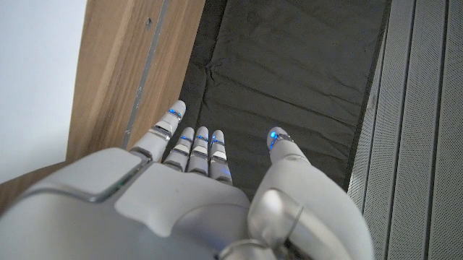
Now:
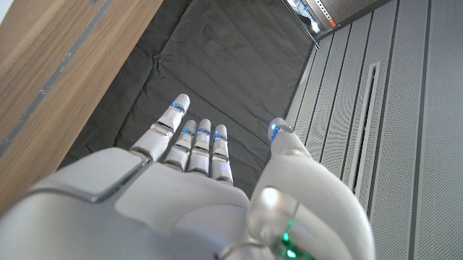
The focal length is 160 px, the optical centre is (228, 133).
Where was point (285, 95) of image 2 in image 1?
[364, 57]
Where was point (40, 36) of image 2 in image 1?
[112, 78]
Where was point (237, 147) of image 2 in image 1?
[311, 138]
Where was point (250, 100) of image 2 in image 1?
[317, 78]
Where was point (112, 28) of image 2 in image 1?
[168, 49]
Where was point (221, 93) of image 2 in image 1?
[279, 81]
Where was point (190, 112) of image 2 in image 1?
[251, 111]
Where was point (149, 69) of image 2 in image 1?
[204, 80]
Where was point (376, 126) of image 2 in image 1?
out of view
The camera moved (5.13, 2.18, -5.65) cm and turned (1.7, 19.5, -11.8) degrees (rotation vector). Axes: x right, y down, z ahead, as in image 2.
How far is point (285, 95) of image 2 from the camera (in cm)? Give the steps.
Same point in image 1: (364, 57)
Lens distortion: small, but non-square pixels can throw off triangulation
Depth ≈ 103.7 cm
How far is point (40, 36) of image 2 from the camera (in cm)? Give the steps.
Same point in image 1: (112, 78)
Lens distortion: small, but non-square pixels can throw off triangulation
Depth ≈ 18.5 cm
